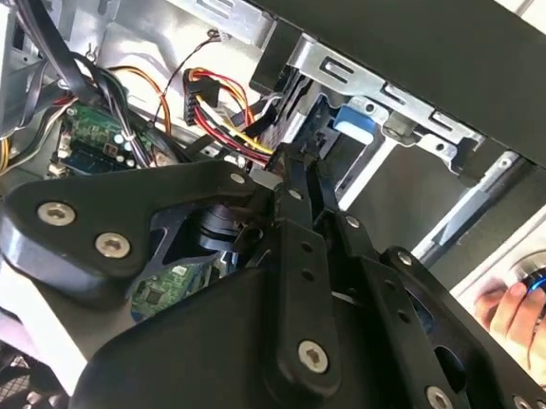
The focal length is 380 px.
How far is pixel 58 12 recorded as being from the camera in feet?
0.732

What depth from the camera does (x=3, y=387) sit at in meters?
0.331

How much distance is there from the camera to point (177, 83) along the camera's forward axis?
30.4 centimetres

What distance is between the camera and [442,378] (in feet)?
0.235

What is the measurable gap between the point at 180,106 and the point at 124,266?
269 mm

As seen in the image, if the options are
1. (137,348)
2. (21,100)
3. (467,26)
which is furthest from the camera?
(21,100)

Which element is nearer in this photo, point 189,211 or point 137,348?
point 137,348

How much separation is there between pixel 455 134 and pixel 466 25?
0.133 ft

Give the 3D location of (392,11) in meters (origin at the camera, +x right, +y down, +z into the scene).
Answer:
(0.038, -0.061, 0.116)

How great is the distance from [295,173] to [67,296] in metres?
0.092

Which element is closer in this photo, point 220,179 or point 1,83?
point 220,179

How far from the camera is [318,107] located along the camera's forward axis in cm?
16.4

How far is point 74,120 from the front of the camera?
1.011 ft

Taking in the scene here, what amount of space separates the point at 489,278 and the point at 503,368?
0.372 metres

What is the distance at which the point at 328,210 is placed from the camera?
0.138m

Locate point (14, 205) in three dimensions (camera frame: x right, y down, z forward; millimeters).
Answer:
(-46, 0, 67)

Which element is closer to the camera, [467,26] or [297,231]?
[297,231]

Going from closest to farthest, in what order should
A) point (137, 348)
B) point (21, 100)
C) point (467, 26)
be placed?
point (137, 348)
point (467, 26)
point (21, 100)

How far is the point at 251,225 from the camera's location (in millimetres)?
113

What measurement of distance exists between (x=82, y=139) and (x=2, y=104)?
0.555 feet

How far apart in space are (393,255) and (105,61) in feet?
0.914

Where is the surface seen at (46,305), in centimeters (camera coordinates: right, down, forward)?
(-3.9, 1.7, 6.4)

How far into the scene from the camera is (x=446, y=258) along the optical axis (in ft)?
0.557
